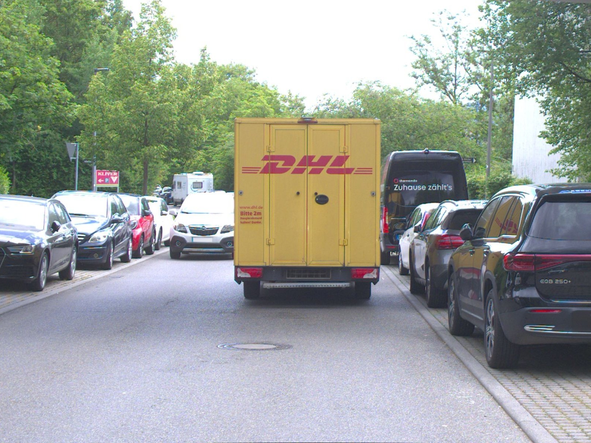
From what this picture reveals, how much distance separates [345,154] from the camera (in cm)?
1757

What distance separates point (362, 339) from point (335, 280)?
3588 millimetres

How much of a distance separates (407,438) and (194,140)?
33.0 meters

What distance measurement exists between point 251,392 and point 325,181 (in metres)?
7.74

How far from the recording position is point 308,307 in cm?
1825

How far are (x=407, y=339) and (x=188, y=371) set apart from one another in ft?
11.1

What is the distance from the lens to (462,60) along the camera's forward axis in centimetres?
7909

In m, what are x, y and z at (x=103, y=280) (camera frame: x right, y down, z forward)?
(-3.54, 1.09, 23.36)

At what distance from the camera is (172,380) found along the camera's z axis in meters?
10.7

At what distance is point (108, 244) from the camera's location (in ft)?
85.0

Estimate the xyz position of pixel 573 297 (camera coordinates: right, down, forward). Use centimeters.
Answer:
(230, 62, 1044)

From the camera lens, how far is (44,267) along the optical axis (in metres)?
19.9

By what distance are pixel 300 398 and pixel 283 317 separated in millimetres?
6837

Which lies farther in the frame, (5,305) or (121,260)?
(121,260)

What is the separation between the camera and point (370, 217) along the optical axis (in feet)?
57.7

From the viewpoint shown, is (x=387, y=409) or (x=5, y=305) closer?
(x=387, y=409)

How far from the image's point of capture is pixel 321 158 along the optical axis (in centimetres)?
1758

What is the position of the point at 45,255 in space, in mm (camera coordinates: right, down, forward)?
(-3915, 526, 19832)

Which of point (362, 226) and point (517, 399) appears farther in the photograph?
point (362, 226)

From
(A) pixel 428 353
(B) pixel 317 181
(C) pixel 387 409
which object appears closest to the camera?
(C) pixel 387 409

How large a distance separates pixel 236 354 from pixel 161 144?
28.3 meters

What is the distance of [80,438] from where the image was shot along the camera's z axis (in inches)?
318

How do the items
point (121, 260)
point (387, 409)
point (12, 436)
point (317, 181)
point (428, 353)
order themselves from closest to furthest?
1. point (12, 436)
2. point (387, 409)
3. point (428, 353)
4. point (317, 181)
5. point (121, 260)
